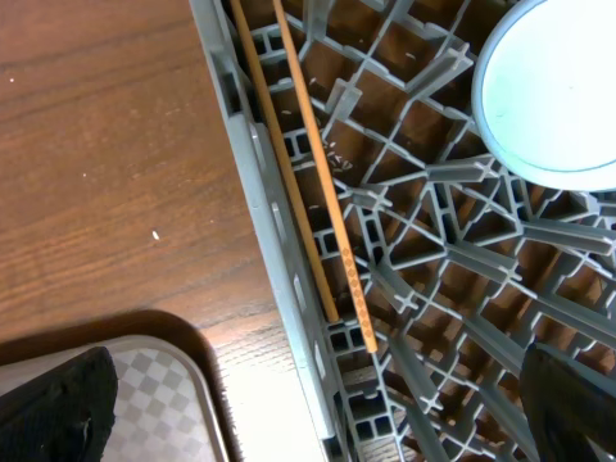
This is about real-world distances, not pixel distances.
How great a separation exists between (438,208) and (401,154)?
0.141ft

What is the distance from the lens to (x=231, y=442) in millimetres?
308

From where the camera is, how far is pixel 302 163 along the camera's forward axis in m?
0.273

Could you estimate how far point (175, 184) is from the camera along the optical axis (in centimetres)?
28.7

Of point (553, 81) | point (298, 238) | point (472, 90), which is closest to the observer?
point (553, 81)

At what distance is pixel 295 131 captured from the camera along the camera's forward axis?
10.47 inches

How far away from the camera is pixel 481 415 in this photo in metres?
0.297

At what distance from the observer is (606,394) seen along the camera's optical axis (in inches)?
2.72

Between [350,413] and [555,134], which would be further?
[350,413]

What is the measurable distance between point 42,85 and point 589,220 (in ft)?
1.238

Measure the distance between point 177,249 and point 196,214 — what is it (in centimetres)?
2.8

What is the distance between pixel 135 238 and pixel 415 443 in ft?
0.807

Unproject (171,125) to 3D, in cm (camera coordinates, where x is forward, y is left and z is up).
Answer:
(28.3, 9.3, 7.2)

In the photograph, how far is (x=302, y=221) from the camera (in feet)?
0.884

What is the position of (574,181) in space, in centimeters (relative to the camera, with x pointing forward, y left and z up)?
(20.2, -13.0, 2.4)

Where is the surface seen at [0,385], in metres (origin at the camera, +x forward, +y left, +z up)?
(0.297, 0.221, -0.111)

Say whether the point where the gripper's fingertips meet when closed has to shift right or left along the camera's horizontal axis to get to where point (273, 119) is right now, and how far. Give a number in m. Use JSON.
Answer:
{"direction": "left", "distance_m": 0.021}

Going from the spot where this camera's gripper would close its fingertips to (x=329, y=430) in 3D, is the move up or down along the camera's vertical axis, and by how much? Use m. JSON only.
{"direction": "down", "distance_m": 0.063}

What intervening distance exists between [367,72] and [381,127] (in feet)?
0.123

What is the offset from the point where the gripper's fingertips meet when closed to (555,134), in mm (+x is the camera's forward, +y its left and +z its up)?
(105, -120, 81)

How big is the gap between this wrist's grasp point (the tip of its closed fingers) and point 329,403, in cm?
12.7

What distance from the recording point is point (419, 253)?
0.281 m

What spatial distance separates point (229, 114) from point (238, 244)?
12.3cm

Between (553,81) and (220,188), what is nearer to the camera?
(553,81)

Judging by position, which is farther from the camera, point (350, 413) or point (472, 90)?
point (350, 413)

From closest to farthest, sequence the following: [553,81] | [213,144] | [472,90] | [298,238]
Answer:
[553,81] → [472,90] → [298,238] → [213,144]

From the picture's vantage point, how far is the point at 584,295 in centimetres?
28.9
